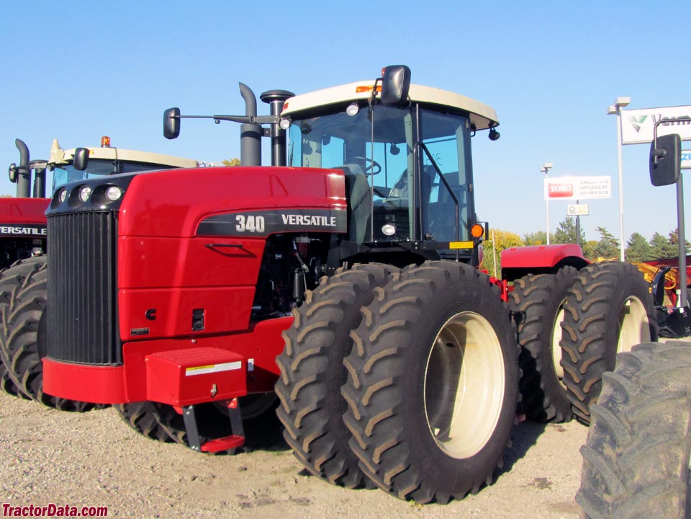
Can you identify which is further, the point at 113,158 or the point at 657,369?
the point at 113,158

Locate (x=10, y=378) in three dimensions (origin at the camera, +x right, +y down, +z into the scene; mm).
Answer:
(-3235, 1143, 6203)

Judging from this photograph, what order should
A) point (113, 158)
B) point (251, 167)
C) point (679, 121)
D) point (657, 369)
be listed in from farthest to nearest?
point (113, 158) > point (679, 121) > point (251, 167) > point (657, 369)

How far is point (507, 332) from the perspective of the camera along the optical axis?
432 cm

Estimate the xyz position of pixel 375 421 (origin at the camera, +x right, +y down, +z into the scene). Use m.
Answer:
(0.16, 0.86, 3.43)

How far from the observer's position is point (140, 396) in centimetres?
358

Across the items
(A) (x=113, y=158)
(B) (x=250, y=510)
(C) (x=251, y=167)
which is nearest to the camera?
(B) (x=250, y=510)

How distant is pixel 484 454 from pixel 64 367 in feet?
8.31

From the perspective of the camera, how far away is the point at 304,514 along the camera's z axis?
3.48m

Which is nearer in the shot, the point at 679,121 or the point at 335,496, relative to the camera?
the point at 335,496

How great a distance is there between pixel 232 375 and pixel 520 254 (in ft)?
11.4

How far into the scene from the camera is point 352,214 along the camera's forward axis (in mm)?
4688

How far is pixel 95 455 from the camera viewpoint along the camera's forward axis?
4.49 m

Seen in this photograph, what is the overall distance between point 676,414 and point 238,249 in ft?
8.56

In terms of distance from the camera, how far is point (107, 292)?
359cm

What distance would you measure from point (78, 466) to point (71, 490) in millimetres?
476

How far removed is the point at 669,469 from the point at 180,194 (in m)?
2.84

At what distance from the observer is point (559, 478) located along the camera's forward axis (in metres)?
4.01

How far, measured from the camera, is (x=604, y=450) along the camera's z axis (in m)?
2.12

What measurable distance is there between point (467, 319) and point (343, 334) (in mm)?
924

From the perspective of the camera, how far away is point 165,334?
3.68 metres

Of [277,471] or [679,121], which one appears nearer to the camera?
[277,471]

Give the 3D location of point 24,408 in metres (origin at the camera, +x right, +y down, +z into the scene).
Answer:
(-2.95, 1.37, 5.92)
